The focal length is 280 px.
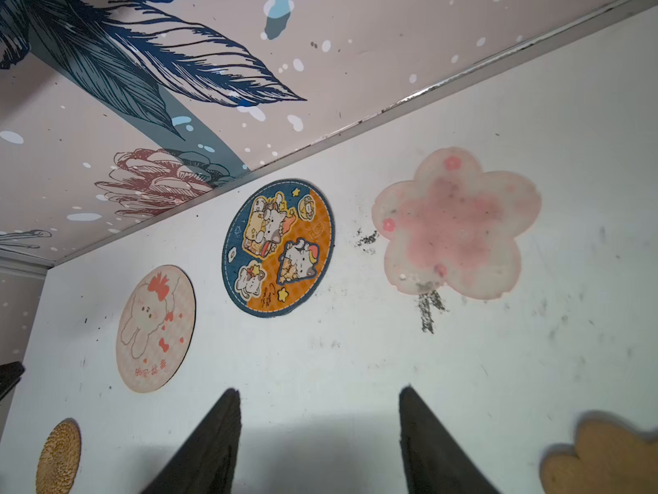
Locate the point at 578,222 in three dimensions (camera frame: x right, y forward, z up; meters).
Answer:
(0.213, 0.245, 0.020)

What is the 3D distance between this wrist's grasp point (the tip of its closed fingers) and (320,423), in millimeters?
225

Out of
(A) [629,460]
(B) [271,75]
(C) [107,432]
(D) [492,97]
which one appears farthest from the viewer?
(C) [107,432]

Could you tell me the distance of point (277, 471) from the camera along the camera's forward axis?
0.949 ft

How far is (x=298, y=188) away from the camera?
0.385 metres

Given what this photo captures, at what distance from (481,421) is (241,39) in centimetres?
41.8

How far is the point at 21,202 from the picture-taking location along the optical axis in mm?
481

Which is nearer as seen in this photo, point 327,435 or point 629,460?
point 629,460

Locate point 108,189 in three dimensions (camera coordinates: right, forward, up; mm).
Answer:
(-394, 477, 96)

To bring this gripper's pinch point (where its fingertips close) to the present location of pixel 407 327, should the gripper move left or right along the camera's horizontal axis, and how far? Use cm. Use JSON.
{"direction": "right", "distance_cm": 8.0}

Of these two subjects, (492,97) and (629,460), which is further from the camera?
(492,97)

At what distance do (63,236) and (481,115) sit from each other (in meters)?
0.807

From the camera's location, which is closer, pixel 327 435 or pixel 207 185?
pixel 327 435

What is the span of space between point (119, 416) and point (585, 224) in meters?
0.606

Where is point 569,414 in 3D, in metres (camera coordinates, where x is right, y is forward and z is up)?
(0.180, 0.216, -0.117)

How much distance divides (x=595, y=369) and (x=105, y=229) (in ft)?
2.566

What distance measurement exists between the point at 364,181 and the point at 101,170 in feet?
1.412

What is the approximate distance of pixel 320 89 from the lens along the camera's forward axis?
1.179ft

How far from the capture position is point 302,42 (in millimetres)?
310

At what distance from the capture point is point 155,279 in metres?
0.457

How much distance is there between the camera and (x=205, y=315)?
0.390 metres

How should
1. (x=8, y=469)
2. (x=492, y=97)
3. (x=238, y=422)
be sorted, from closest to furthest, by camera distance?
(x=238, y=422) < (x=492, y=97) < (x=8, y=469)

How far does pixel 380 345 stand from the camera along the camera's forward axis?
28.4cm

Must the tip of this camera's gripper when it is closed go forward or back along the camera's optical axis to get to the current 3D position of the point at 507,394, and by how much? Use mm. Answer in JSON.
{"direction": "forward", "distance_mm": 138}

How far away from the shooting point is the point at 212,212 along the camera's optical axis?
1.470 feet

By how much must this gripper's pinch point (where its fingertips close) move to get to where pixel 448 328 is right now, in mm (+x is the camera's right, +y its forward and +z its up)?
(114, 168, -21)

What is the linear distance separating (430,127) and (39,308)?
33.66 inches
